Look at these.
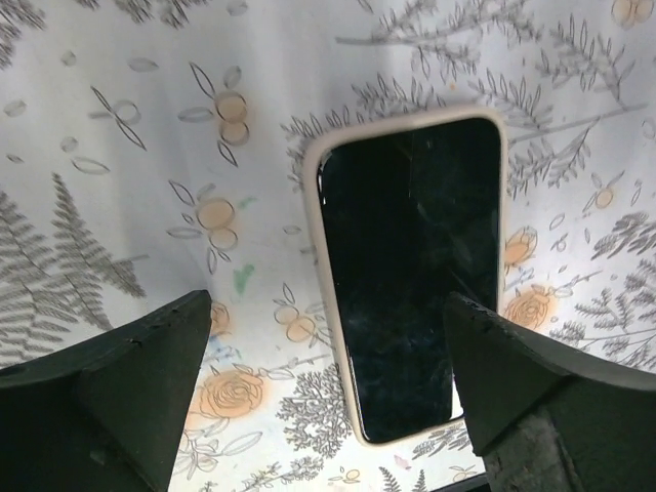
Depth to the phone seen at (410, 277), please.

approx. 0.160 m

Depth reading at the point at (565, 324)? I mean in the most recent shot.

approx. 0.211 m

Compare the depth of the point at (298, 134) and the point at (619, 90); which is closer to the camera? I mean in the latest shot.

the point at (298, 134)

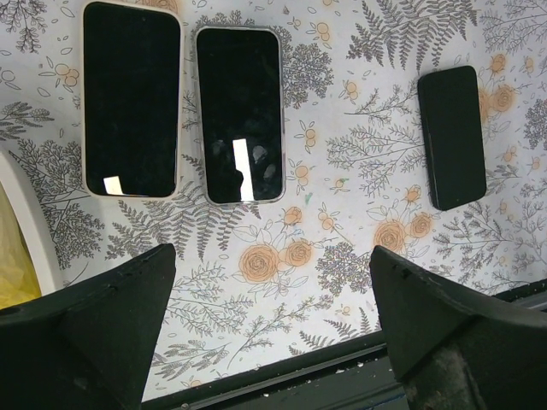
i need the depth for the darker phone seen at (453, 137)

approx. 0.355 m

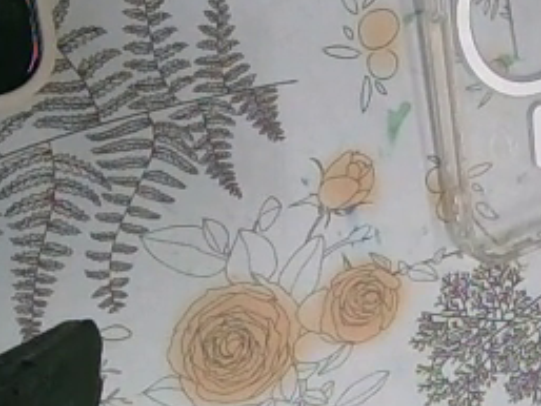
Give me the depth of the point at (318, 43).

approx. 0.223 m

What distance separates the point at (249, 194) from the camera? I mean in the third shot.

approx. 0.228 m

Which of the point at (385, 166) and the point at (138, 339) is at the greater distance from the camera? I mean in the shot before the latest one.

the point at (385, 166)

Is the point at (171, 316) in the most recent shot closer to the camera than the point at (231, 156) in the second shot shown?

yes

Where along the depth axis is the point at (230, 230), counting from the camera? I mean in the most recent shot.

approx. 0.229 m

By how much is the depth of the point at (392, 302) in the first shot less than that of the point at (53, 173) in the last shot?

0.044 m

